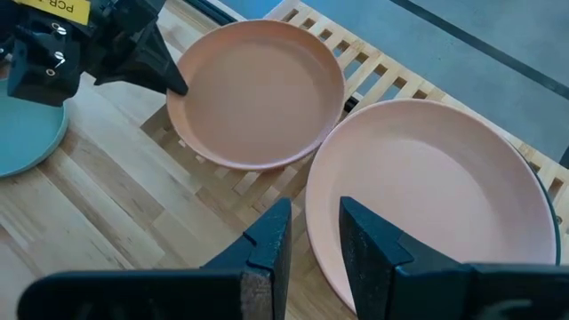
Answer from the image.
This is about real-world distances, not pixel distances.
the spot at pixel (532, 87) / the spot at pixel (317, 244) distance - 1869 millimeters.
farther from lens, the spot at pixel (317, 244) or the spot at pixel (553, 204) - The spot at pixel (553, 204).
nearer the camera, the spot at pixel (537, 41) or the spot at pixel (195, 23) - The spot at pixel (195, 23).
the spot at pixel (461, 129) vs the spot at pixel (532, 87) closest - The spot at pixel (461, 129).
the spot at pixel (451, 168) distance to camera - 259 millimeters.
